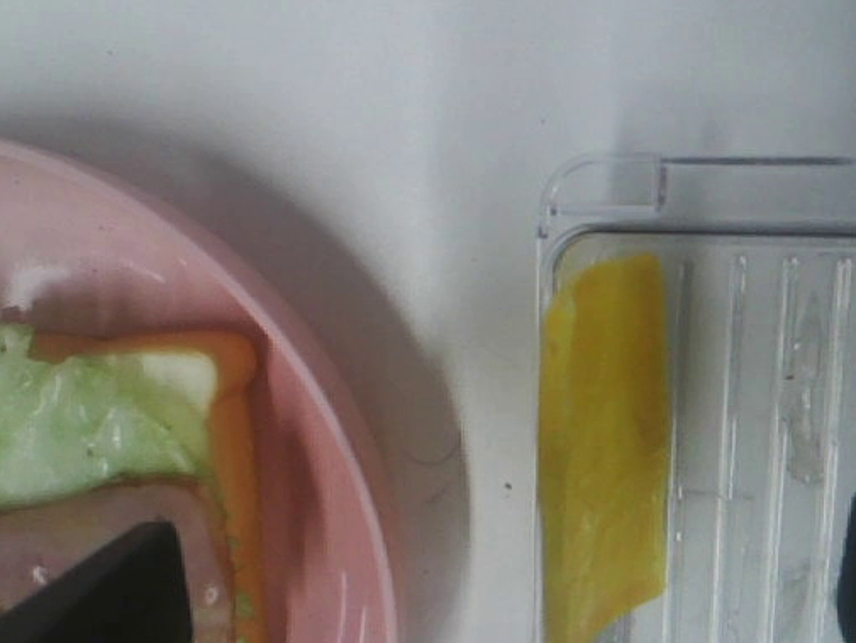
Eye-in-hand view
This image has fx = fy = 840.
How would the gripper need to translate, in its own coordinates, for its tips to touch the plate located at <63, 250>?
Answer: 10.2 centimeters left / 2.1 centimeters up / 10.1 centimeters forward
